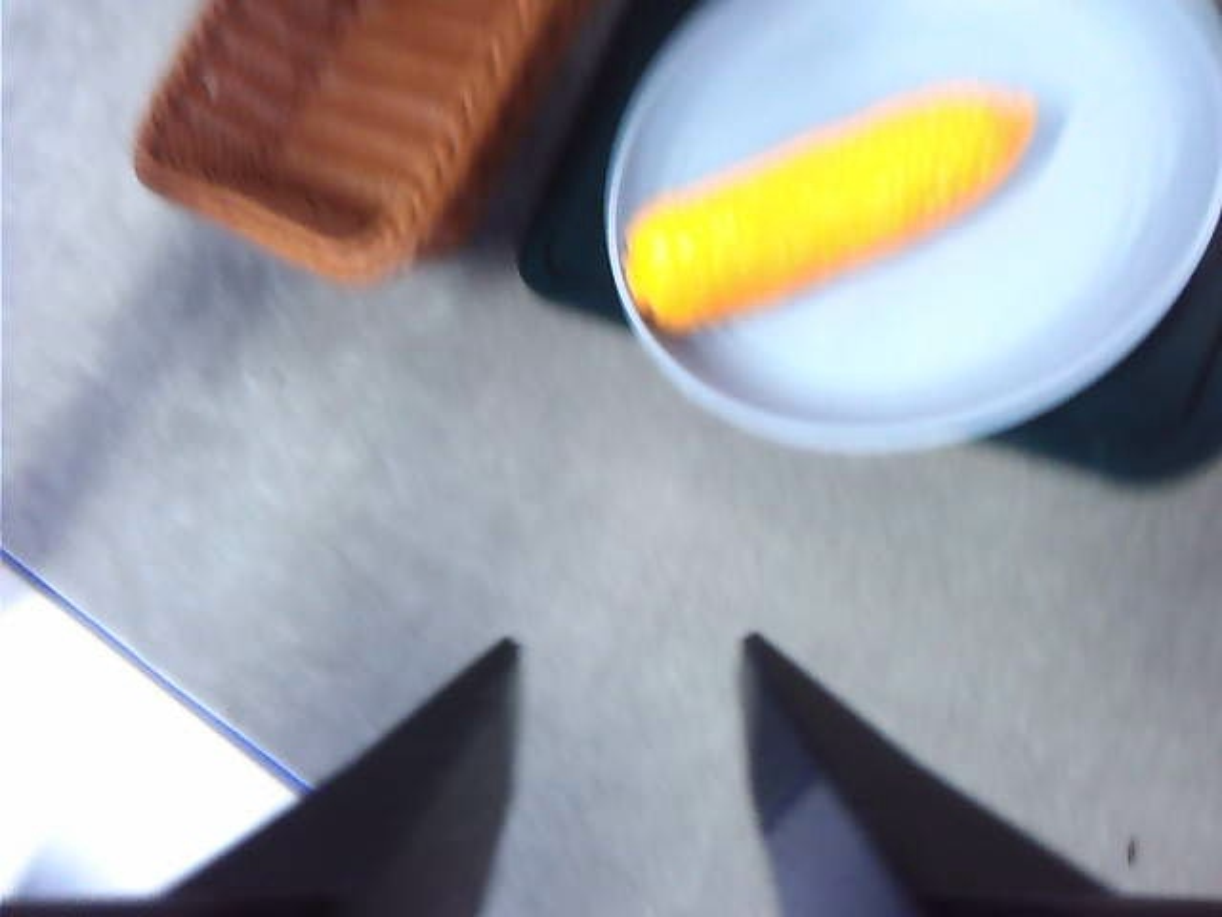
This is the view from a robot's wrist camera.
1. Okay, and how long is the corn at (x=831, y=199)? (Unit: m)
about 0.140 m
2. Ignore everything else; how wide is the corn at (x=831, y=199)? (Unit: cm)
about 4.6 cm
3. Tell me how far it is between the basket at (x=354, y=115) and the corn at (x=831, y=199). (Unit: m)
about 0.266 m
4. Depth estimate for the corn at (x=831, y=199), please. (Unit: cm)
about 27.7 cm
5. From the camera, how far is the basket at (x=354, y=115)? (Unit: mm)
about 428 mm
